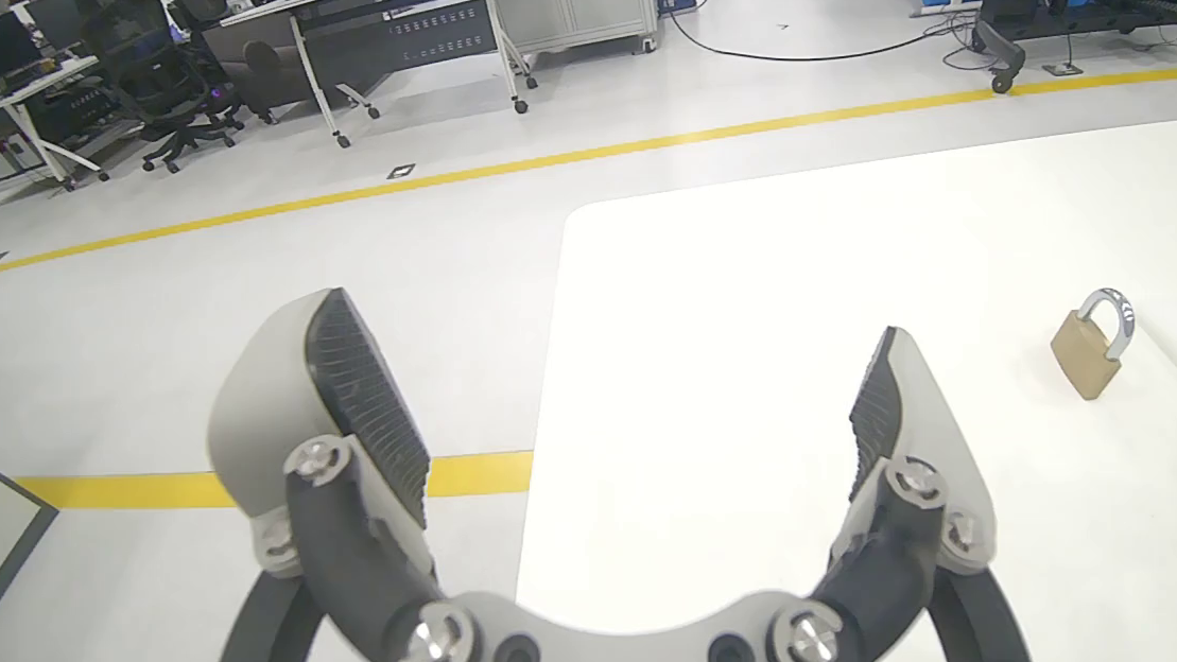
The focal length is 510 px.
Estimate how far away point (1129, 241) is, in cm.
36.9
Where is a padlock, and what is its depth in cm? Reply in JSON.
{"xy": [1087, 367], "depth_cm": 28.8}
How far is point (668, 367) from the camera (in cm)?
36.4
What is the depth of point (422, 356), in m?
1.451
